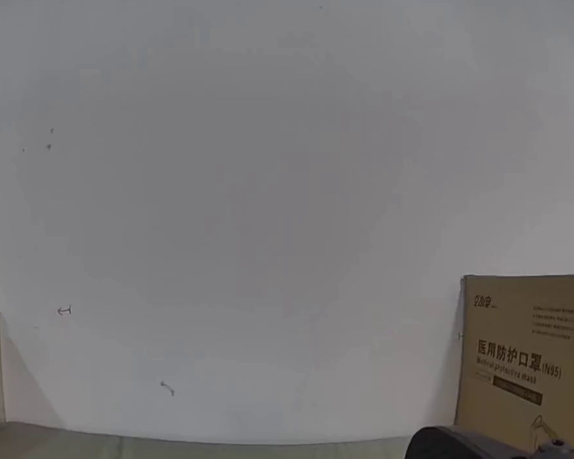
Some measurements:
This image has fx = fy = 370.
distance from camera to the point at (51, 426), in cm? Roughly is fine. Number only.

91

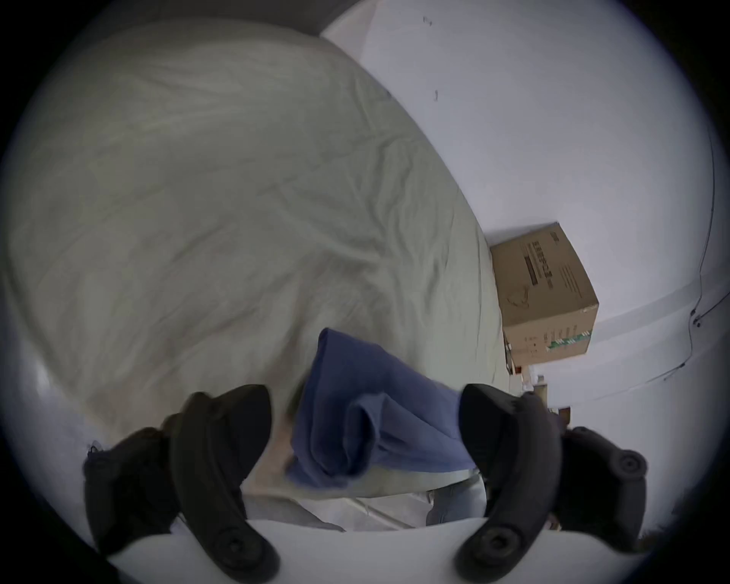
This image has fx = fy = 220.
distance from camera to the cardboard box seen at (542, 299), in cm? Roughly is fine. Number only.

80

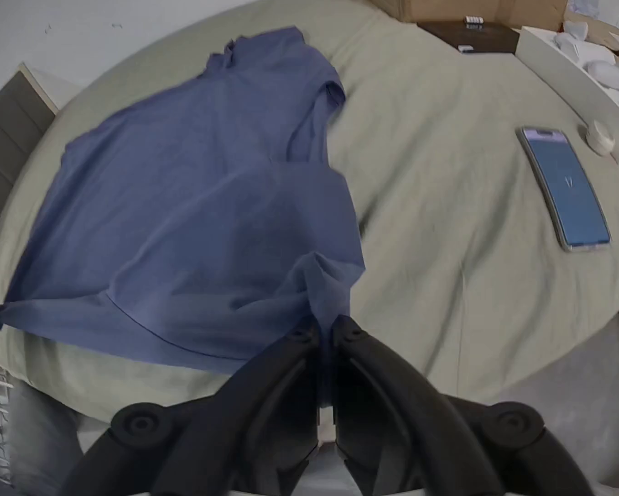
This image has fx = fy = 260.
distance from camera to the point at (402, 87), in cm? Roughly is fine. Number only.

28

